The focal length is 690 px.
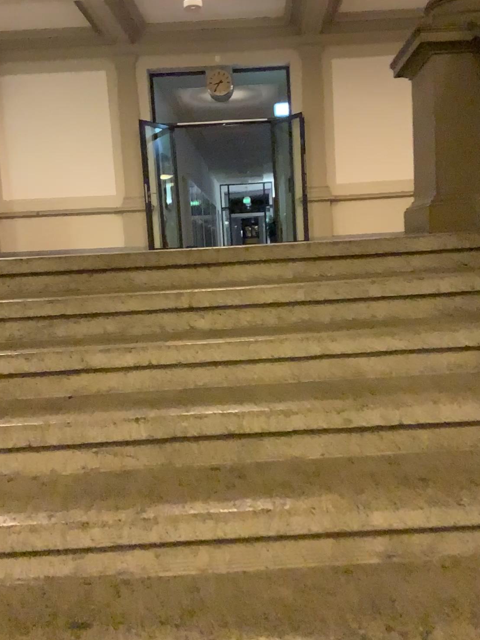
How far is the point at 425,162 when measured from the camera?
10.8ft

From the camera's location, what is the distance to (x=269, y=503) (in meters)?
1.64

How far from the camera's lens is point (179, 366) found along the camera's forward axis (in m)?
2.24

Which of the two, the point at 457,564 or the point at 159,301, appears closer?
the point at 457,564

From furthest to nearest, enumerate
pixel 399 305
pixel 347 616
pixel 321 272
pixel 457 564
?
1. pixel 321 272
2. pixel 399 305
3. pixel 457 564
4. pixel 347 616

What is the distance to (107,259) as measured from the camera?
2.95 meters

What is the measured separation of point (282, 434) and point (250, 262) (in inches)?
42.7

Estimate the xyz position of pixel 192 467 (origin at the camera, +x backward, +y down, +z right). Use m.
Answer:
(-1.88, 0.40, -0.13)

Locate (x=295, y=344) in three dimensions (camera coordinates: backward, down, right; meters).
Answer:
(-2.32, 0.08, 0.19)

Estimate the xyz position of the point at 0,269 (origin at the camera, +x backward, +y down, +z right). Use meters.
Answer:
(-2.98, -0.21, -1.02)

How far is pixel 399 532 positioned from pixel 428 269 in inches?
53.7

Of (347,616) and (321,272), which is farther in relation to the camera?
(321,272)

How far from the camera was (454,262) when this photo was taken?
273 centimetres

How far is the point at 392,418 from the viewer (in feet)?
6.24

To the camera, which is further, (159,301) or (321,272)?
(321,272)

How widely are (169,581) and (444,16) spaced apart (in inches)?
103

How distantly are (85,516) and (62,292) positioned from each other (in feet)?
4.24

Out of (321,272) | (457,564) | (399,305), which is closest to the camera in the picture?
(457,564)

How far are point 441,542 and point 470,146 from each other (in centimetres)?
208

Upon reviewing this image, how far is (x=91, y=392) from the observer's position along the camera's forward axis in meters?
2.15

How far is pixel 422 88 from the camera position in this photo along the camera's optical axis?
3183 mm

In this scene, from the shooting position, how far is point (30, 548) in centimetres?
162

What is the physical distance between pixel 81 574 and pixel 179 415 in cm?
52
